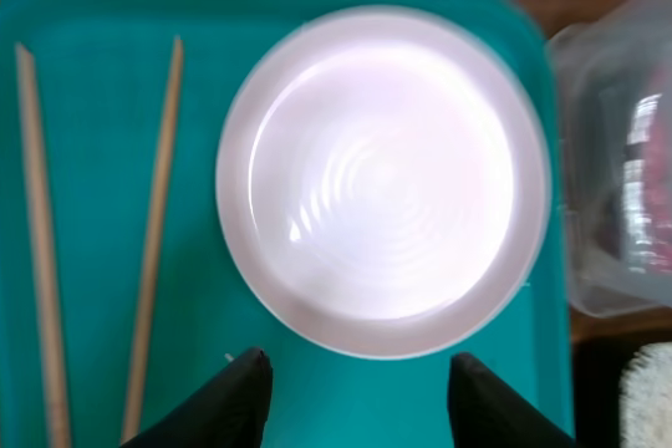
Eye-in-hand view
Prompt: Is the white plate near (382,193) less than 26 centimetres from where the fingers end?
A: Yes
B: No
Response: A: Yes

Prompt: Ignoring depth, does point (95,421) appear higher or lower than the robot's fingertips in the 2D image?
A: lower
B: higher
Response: A: lower

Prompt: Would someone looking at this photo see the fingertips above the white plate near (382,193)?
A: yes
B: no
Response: B: no

